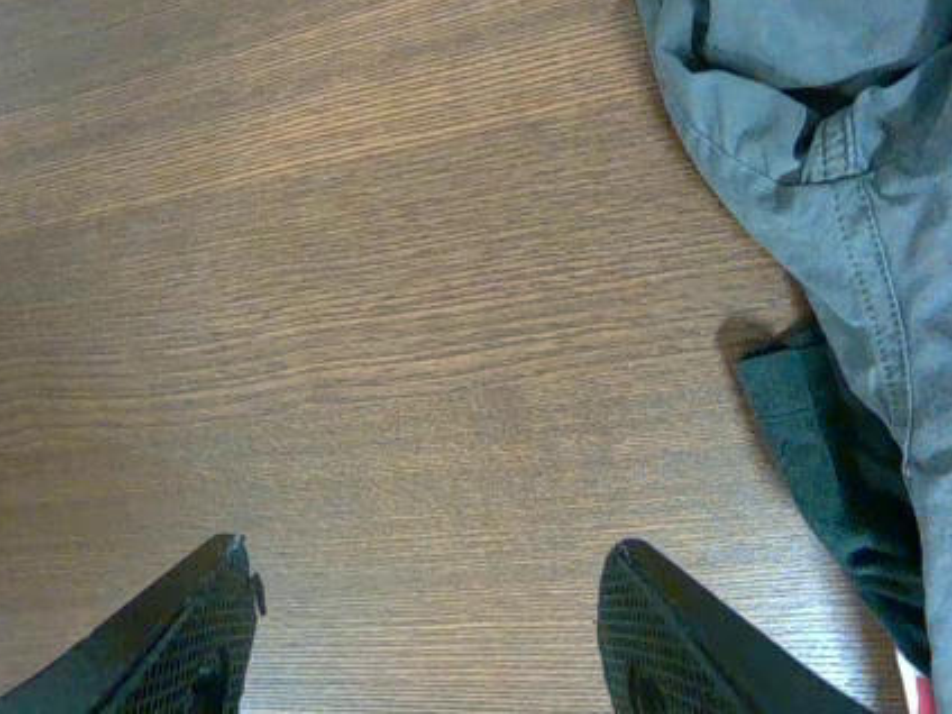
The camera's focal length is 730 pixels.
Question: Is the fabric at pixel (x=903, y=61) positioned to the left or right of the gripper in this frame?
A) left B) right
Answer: B)

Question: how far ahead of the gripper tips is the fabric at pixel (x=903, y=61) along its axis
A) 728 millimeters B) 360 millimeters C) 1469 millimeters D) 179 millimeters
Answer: D)

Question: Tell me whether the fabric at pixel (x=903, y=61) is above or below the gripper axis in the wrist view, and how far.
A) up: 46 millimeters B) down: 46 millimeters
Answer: A)

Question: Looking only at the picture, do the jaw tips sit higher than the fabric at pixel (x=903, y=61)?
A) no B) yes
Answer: A)

